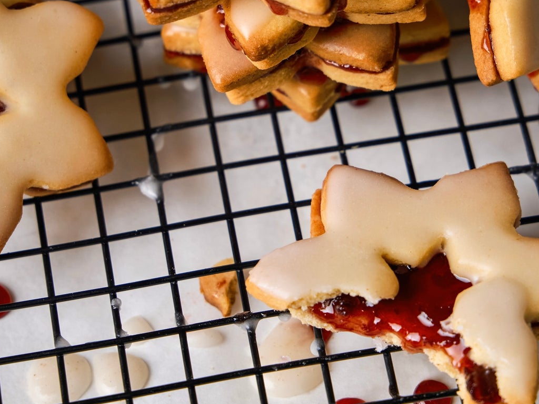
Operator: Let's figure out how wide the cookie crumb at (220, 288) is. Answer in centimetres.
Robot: 0.9 centimetres.
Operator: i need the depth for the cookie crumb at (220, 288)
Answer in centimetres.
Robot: 28.9 centimetres.
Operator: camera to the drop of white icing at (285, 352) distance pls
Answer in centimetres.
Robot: 28.7 centimetres.
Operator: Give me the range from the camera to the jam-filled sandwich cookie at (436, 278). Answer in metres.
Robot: 0.256 metres.
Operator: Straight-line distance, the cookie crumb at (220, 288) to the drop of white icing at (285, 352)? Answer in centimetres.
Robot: 2.2 centimetres.
